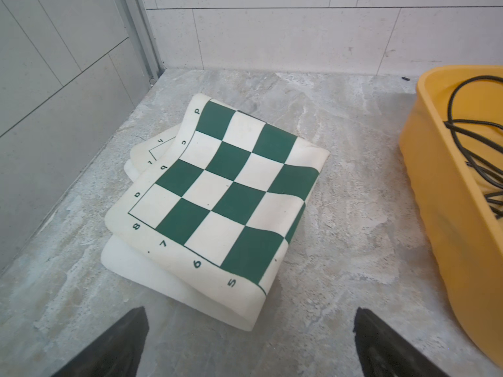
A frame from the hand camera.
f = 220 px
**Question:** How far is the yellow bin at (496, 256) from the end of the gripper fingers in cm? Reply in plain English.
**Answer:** Something like 12.5 centimetres.

